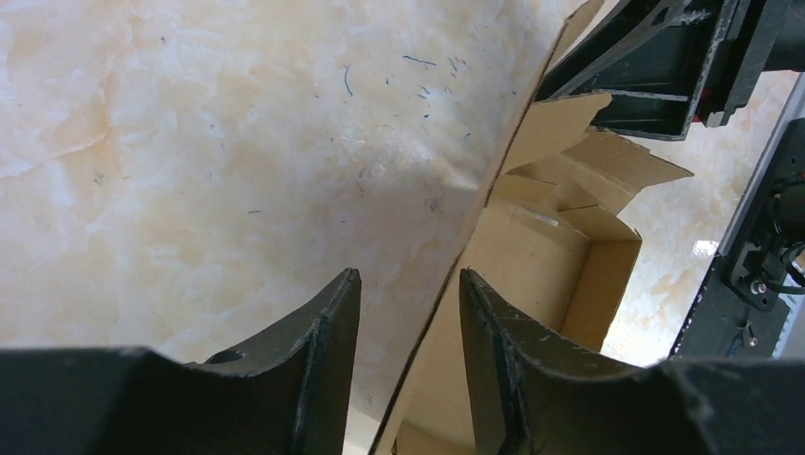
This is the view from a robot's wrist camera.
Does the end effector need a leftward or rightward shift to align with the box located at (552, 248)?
Right

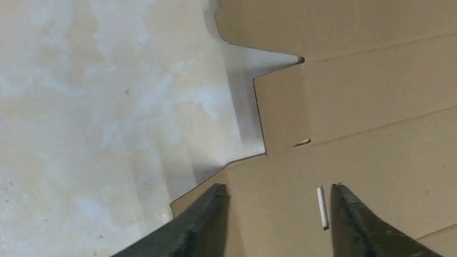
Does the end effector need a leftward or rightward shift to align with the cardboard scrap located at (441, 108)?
Right

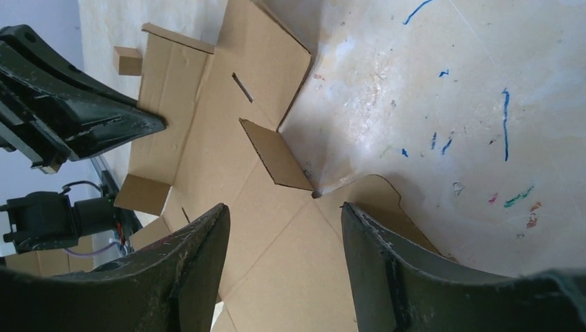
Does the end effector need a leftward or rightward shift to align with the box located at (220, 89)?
Left

